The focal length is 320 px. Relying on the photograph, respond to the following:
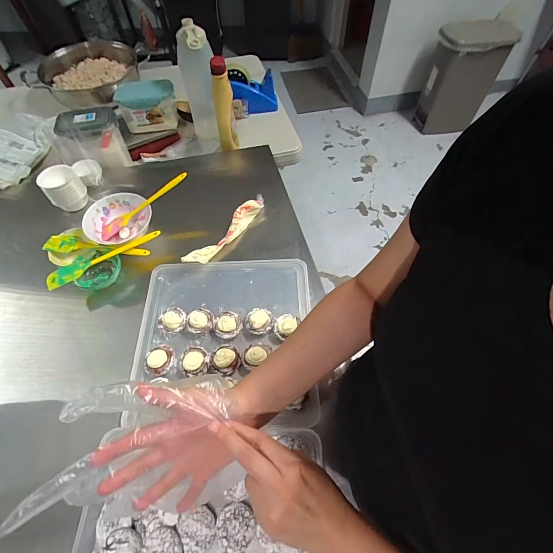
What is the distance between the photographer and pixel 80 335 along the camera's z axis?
566mm

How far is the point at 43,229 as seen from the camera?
2.266ft

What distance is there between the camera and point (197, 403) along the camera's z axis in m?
0.297

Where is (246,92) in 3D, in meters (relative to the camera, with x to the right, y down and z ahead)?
(-0.088, -0.534, 0.917)

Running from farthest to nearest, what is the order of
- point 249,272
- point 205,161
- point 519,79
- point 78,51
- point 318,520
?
point 519,79, point 78,51, point 205,161, point 249,272, point 318,520

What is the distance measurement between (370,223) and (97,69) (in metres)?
1.326

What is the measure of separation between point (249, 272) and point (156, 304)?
0.179 metres

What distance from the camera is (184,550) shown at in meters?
0.383

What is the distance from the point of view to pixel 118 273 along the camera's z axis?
603 mm

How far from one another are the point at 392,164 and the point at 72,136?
5.488 ft

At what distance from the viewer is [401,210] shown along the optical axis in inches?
66.48

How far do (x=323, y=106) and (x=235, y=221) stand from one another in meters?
1.863

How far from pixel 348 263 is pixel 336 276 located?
0.335 ft

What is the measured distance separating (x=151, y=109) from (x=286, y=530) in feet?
2.971

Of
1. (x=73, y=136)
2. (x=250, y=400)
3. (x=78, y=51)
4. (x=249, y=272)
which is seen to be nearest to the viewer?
(x=250, y=400)

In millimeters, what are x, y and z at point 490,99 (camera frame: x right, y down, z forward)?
(1474, -1222, 2179)

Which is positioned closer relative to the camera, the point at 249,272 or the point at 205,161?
the point at 249,272

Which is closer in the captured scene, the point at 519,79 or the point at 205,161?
the point at 205,161

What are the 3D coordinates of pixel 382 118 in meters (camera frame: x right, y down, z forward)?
(0.688, -1.023, 2.044)

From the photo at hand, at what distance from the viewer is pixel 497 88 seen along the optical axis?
2005mm

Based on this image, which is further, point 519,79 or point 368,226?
point 519,79

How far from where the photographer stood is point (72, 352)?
539 millimetres

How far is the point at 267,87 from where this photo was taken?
931 millimetres
